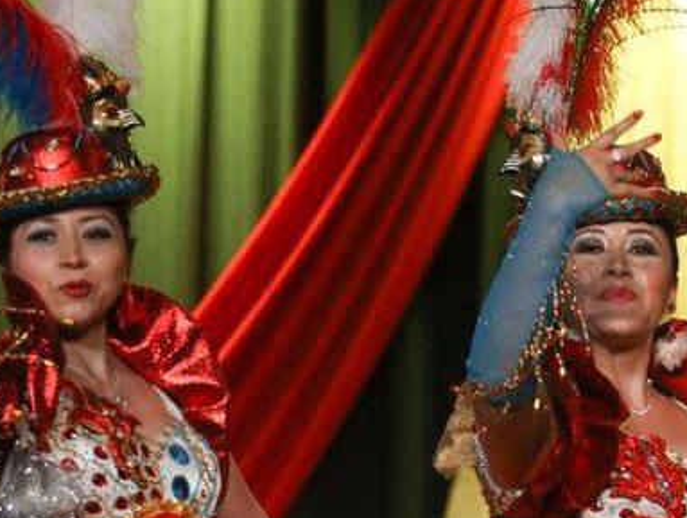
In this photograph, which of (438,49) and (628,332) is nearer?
(628,332)

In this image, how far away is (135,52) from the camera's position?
21.1 ft

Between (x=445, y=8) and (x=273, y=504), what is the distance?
1073 millimetres

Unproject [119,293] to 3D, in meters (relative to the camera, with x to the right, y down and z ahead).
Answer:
(-0.34, 0.05, 6.07)

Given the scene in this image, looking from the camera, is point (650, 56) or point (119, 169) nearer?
point (119, 169)

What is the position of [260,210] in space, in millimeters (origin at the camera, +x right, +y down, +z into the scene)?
(-174, -102, 8467)

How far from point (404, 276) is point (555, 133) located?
2.35 m

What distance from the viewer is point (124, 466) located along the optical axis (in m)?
5.71

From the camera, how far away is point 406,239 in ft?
26.6

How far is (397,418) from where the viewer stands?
825cm

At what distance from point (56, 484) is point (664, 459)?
97 cm

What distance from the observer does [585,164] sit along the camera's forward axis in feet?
17.6

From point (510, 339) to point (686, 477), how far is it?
0.74m

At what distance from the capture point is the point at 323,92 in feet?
28.0

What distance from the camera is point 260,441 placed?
7971 millimetres

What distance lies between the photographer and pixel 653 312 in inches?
243

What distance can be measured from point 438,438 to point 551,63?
8.11 ft

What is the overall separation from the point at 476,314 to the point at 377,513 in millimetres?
465

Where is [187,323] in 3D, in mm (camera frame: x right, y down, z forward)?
(-246, 102, 6302)

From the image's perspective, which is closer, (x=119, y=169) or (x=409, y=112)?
(x=119, y=169)

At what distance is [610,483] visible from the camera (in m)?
5.85
